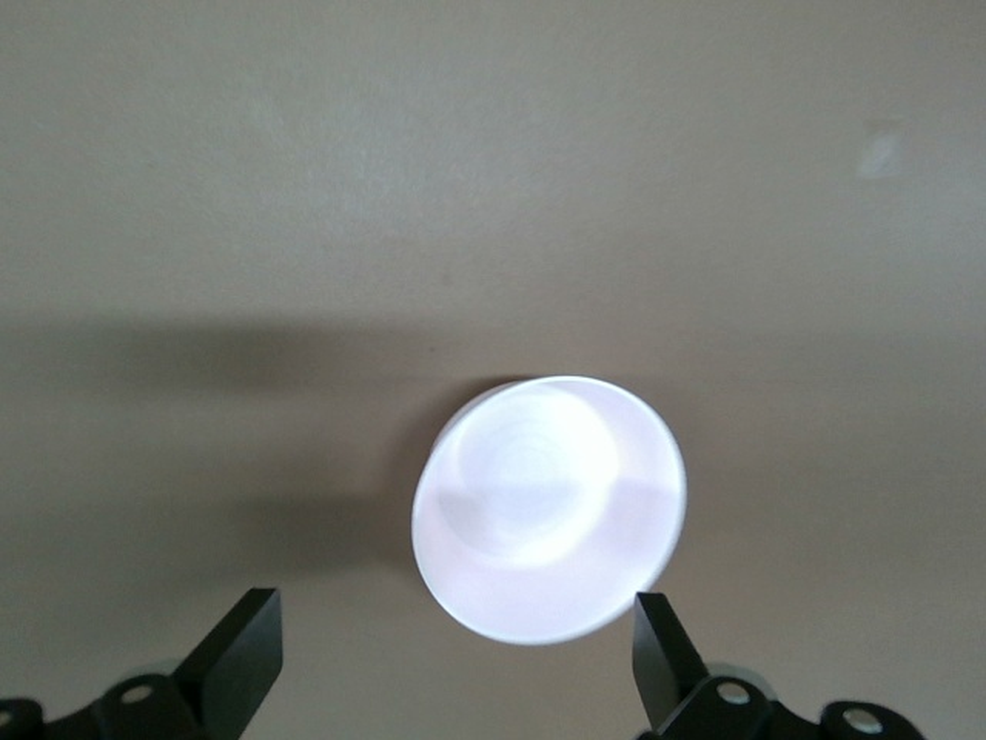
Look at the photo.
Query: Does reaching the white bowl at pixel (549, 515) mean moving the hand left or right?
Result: right
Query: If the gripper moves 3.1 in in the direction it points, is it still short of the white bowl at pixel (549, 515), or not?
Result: Yes.
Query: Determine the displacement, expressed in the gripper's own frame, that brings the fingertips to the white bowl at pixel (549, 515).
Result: Right 1.4 in, down 0.8 in, forward 5.5 in.
